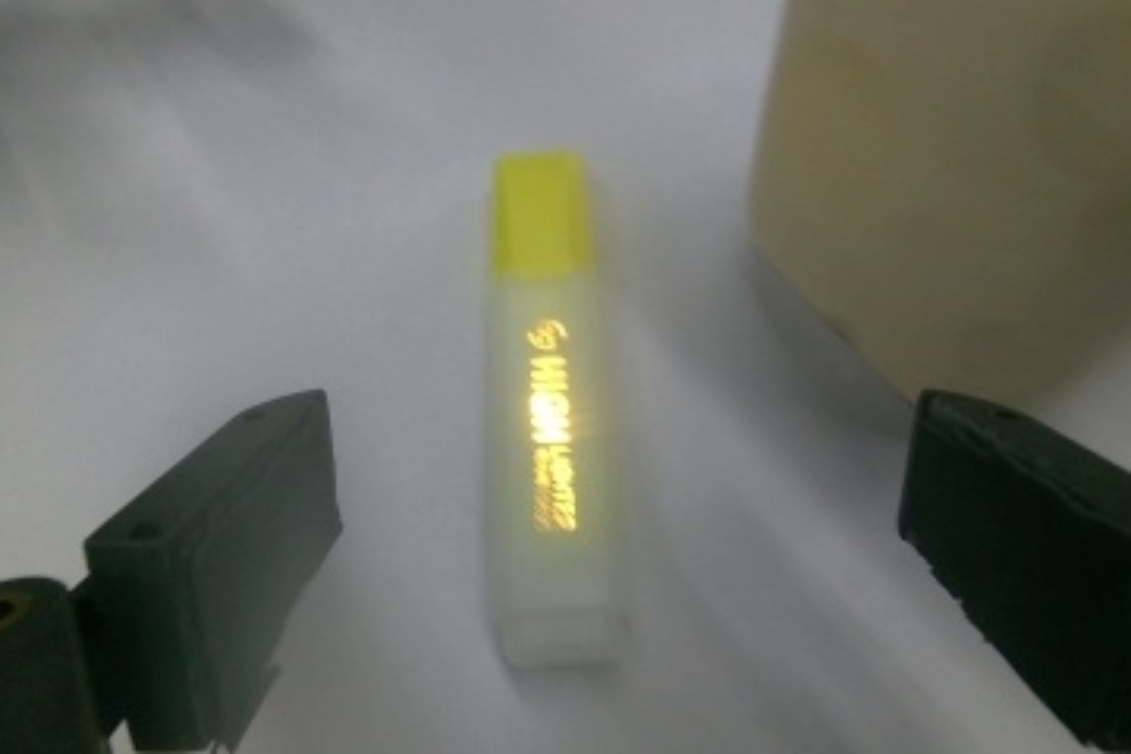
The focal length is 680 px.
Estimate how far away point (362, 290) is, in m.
0.172
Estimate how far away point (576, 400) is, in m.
0.135
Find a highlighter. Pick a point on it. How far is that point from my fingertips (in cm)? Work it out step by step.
Where the fingertips would meet: at (611, 428), depth ≈ 11.2 cm
Highlighter: at (557, 507), depth ≈ 12.5 cm
Forward = object depth - fingertip depth = 12.5 - 11.2 = 1.3 cm
Right of the fingertips ≈ -0.9 cm
Down from the fingertips ≈ 1.5 cm
Total distance = √(forward² + right² + down²) = √(1.3² + (-0.9)² + 1.5²) = 2.2 cm
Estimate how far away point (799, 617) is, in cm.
12.6
